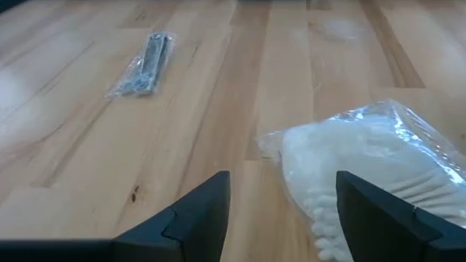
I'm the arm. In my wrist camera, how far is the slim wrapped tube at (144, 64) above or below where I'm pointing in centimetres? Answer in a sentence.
Jog 2.8cm up.
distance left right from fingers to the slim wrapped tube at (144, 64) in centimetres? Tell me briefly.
Estimate: 11.6cm to the left.
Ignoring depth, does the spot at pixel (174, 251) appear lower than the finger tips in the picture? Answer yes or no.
Yes.
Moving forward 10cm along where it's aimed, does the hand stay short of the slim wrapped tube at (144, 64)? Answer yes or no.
yes
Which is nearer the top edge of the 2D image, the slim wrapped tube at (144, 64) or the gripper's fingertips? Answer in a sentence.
The slim wrapped tube at (144, 64) is closer to the top edge than the gripper's fingertips.
